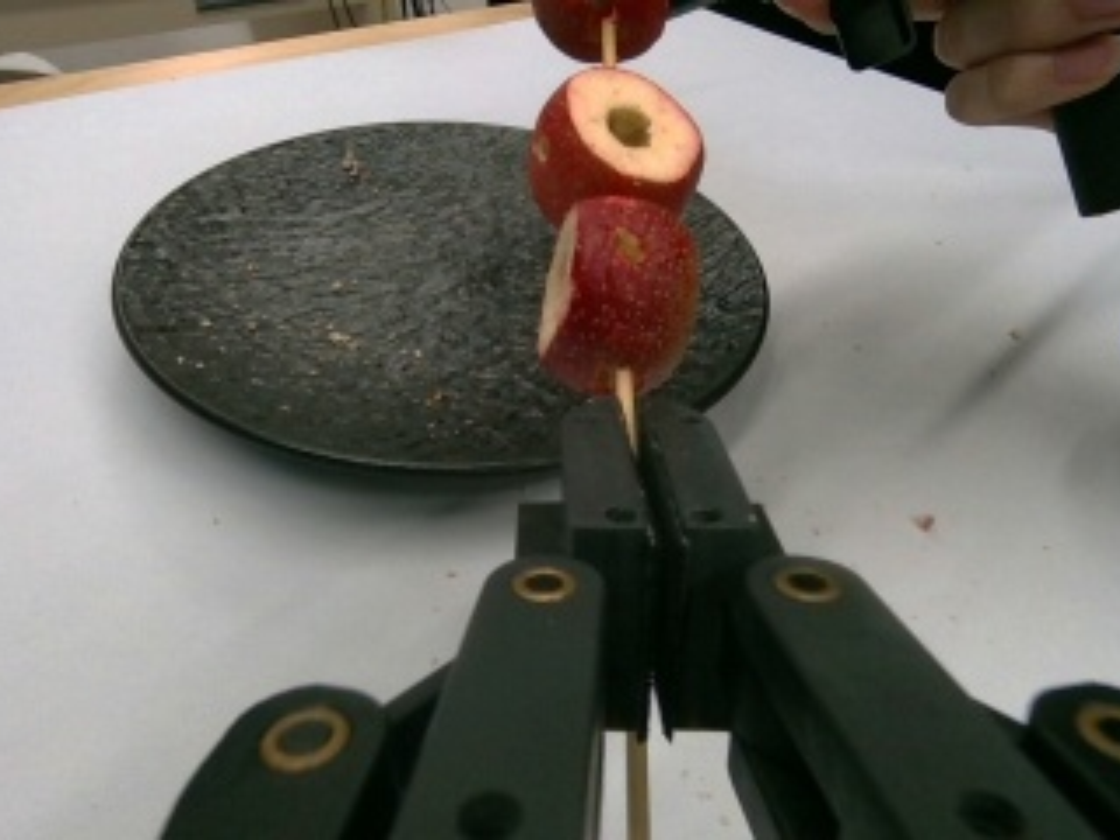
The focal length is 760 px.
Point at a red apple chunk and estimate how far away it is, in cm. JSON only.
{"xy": [617, 138], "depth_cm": 13.3}
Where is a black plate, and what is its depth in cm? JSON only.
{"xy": [327, 271], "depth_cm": 26.1}
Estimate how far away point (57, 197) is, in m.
0.302
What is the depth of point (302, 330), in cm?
23.4
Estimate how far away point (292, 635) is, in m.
0.172
